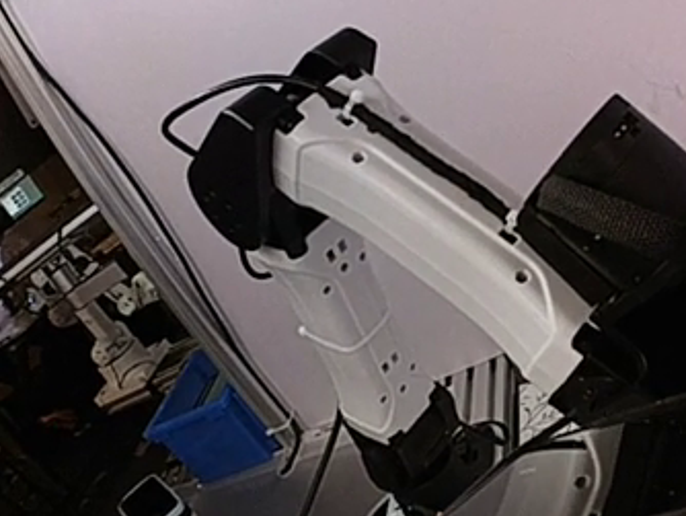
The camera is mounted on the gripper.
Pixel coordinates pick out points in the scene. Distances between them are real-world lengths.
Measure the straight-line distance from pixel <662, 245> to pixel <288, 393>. 705 mm
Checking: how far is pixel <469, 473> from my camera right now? 588 mm
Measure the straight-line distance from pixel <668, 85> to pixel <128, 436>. 3431 mm
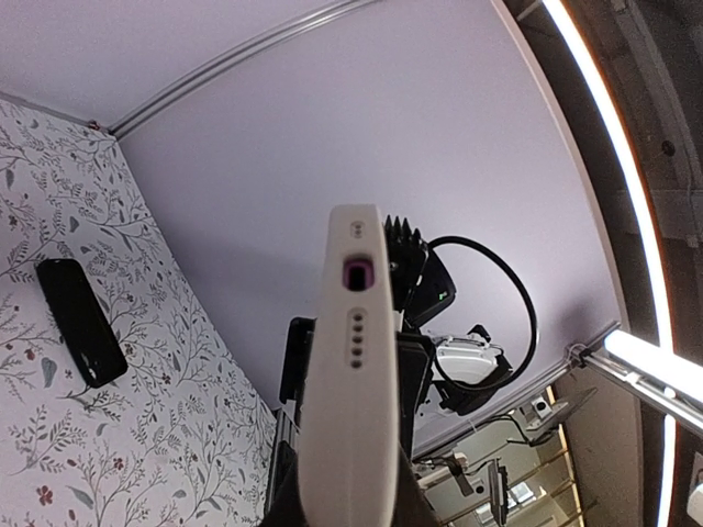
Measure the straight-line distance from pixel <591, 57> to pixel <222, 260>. 2060 mm
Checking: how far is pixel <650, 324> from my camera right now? 2367 mm
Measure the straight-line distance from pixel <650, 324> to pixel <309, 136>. 3149 mm
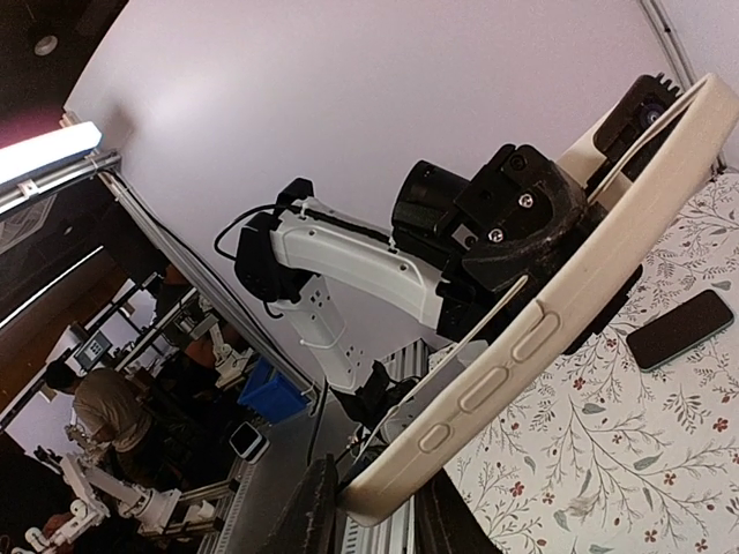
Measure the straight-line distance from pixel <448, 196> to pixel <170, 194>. 668 mm
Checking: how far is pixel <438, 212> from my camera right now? 267 mm
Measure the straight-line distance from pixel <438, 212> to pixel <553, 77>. 479 mm
